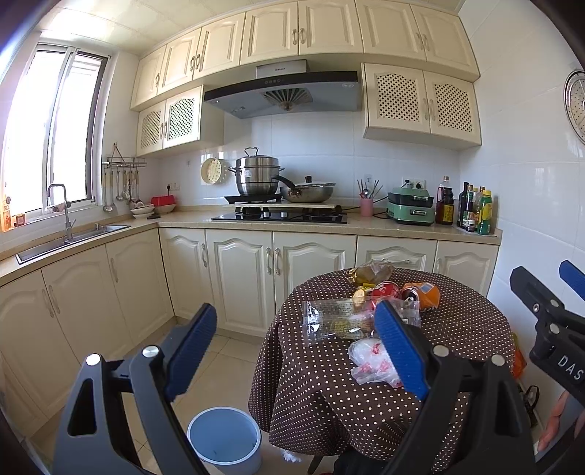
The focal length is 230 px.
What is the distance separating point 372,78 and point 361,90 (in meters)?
0.109

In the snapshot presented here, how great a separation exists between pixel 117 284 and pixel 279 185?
1205 mm

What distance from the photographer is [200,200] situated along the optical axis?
1.832 meters

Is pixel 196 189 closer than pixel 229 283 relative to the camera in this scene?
No

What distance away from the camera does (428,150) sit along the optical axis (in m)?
1.289

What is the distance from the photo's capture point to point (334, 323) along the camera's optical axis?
379mm

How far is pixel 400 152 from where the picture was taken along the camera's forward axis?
135.0cm

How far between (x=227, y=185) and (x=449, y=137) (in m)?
1.647

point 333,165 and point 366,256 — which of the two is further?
point 333,165

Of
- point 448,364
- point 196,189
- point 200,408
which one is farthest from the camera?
point 196,189

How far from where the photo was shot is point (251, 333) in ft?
4.355

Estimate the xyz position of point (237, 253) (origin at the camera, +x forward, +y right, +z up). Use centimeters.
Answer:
(119.9, -31.0, -5.2)

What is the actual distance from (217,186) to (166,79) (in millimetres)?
1037

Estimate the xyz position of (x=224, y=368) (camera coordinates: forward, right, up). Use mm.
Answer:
(1128, -408, -729)

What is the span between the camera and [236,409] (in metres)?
0.617

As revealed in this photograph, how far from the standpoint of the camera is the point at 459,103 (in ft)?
2.920

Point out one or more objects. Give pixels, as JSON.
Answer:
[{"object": "blue bin", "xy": [225, 439]}]

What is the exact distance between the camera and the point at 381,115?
105.4 centimetres
